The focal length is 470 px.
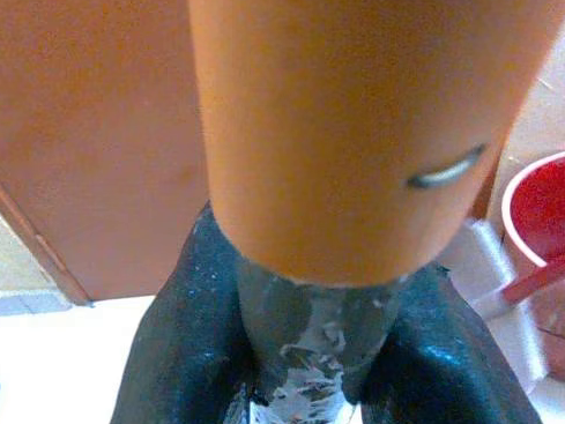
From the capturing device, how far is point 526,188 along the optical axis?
0.714 m

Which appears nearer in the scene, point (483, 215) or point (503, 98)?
point (503, 98)

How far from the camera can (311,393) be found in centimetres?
6.7

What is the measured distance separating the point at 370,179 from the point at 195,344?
2.9 centimetres

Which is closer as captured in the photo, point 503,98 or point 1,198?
point 503,98

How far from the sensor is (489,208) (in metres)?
0.802

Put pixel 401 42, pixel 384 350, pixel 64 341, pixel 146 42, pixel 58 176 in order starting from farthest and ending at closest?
1. pixel 64 341
2. pixel 58 176
3. pixel 146 42
4. pixel 384 350
5. pixel 401 42

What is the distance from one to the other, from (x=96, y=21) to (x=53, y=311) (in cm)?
67.6

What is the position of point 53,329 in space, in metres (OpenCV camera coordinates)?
(-0.475, 0.246, 0.956)

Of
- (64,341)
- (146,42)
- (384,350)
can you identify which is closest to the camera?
(384,350)

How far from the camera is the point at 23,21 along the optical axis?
21.70 inches

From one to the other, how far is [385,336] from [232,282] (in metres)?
0.022

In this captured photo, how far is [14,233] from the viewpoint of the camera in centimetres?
83.1

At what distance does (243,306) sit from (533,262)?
649 mm

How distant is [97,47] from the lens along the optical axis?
57.9 centimetres

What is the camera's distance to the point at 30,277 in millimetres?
929

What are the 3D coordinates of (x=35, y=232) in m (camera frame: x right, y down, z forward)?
(-0.448, 0.038, 0.827)

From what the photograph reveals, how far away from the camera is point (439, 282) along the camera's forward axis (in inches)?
2.70

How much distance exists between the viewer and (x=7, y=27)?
1.824 feet

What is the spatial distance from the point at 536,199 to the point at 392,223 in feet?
2.563

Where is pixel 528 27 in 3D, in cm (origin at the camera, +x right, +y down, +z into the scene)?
(2.1, -1.6, 4.0)

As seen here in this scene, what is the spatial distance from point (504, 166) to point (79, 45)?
25.24 inches
